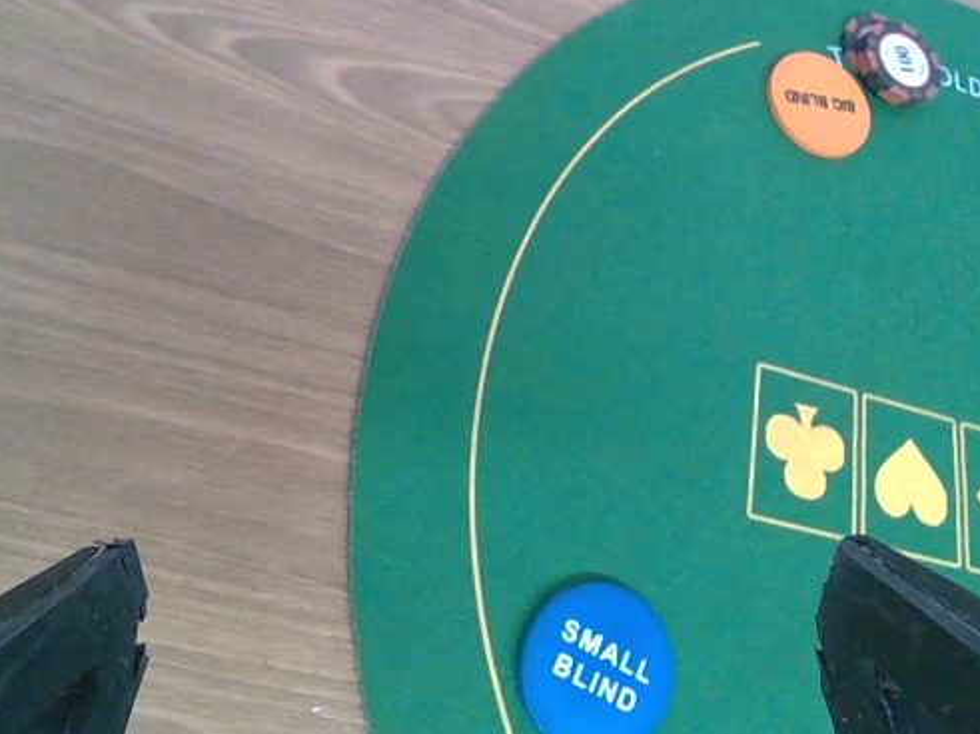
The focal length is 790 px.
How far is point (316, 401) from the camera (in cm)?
23.5
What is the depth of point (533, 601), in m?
0.232
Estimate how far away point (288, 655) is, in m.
0.212
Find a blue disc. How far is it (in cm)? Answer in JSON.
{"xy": [597, 657], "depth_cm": 22.8}
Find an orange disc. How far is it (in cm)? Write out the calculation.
Position in the image: (819, 102)
Opposite edges: (779, 65), (861, 147)
Apparent span = sqrt((861 - 779)^2 + (147 - 65)^2) = 116 px
Real span: about 4.8 cm
Distance from the camera = focal length * real span / apparent span = 790 * 4.8 / 116 = 32.7 cm
